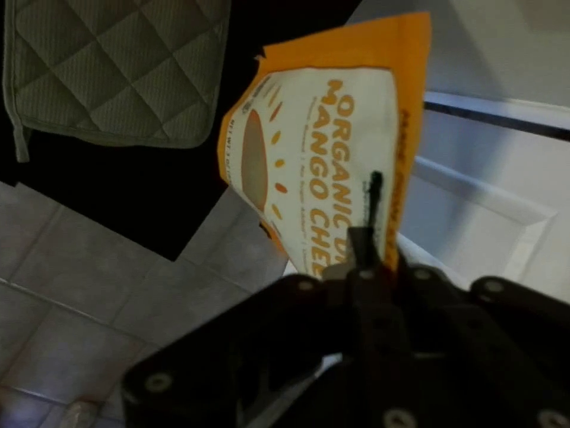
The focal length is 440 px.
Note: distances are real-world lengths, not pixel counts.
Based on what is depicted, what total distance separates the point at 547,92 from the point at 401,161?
0.65 meters

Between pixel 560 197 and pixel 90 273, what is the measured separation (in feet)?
4.09

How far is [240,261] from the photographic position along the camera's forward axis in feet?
4.94

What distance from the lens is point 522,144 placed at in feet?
2.56

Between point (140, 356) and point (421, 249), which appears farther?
point (140, 356)

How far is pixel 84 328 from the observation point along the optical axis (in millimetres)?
1402

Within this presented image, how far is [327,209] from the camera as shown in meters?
0.19

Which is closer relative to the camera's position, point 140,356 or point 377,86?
point 377,86

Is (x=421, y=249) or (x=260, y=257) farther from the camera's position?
(x=260, y=257)

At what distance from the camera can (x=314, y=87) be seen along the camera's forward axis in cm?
18.6

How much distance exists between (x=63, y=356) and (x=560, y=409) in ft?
5.24

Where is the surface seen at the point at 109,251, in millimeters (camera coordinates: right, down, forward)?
(-539, 116, 1345)

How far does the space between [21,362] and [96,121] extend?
122.2cm

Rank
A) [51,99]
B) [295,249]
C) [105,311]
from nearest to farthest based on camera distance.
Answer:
[295,249] → [51,99] → [105,311]

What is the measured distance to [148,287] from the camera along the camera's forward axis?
1430 millimetres

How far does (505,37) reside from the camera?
1.963 ft

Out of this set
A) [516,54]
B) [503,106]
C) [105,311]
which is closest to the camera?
[516,54]

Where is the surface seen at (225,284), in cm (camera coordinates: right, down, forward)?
(-20.6, 24.6, 152.2)

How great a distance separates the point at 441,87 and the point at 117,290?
1.11 metres

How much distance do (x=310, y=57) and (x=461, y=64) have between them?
2.167 ft

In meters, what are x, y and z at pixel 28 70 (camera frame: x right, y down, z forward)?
(-0.256, -0.143, 0.437)

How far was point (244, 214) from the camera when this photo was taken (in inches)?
56.57

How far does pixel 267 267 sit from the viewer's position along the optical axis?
1.55 m
